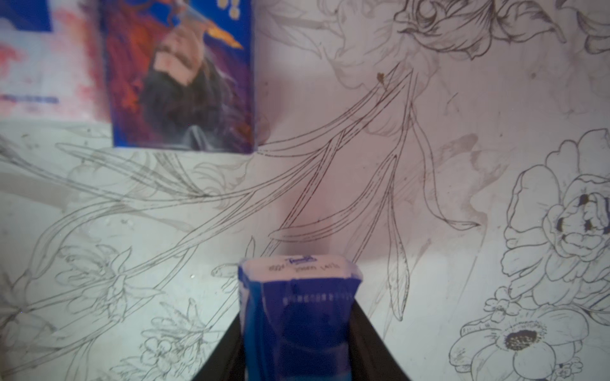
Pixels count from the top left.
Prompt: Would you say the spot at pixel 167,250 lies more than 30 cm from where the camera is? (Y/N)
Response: N

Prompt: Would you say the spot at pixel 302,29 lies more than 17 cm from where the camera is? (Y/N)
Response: N

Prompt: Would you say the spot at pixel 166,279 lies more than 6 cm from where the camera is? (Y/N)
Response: Y

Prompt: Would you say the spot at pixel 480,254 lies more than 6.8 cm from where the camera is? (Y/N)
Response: Y

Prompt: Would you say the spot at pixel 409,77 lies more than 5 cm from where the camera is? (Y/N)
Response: Y

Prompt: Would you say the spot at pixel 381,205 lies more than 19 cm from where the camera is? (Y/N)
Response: N

